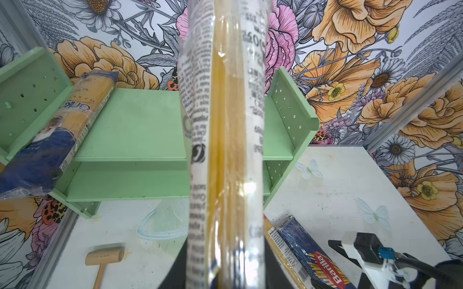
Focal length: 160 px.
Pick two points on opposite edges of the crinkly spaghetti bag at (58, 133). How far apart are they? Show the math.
Physical size ~ 6.1 cm
Opposite edges: (46, 124), (77, 149)
Size in pixels = sqrt((77 - 46)**2 + (149 - 124)**2) = 40 px
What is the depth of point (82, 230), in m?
0.436
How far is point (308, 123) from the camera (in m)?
0.275
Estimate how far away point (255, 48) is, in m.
0.084
